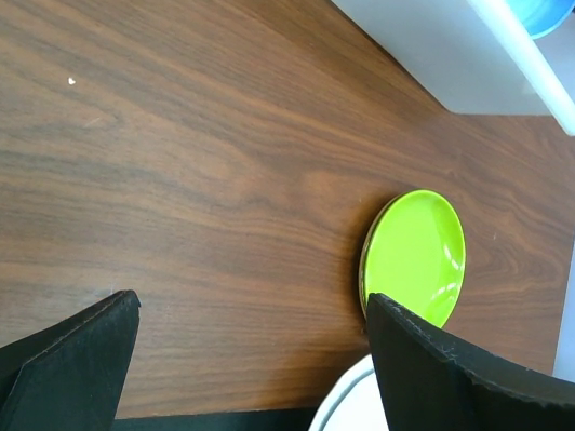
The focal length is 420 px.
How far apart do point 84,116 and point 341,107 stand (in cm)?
20.7

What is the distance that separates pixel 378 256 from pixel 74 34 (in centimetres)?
29.4

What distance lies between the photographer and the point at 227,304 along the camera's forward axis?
303mm

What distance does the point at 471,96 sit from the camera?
1.308ft

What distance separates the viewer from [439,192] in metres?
0.46

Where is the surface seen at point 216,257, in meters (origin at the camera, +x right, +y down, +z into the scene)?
(-0.050, 0.030, 0.296)

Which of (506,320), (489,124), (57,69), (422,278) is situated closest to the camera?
(57,69)

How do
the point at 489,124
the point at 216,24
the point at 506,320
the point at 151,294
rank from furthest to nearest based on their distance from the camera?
the point at 506,320
the point at 489,124
the point at 216,24
the point at 151,294

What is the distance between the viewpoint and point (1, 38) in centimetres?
21.3

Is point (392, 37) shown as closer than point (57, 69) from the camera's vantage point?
No

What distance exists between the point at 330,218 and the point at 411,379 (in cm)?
26.3

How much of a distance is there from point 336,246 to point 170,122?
177 millimetres

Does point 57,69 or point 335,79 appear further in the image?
point 335,79

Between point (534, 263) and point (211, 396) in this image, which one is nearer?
point (211, 396)

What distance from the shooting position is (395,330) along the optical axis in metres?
0.12

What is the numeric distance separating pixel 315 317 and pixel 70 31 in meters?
0.27

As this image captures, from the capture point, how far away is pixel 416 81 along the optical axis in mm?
427

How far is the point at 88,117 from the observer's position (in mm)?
240

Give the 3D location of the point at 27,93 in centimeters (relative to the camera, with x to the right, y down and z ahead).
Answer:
(-13.8, -6.5, 22.1)

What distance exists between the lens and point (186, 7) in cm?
27.4

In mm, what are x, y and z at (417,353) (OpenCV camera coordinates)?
(30, 32, 98)

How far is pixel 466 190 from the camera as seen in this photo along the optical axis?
49.5 centimetres
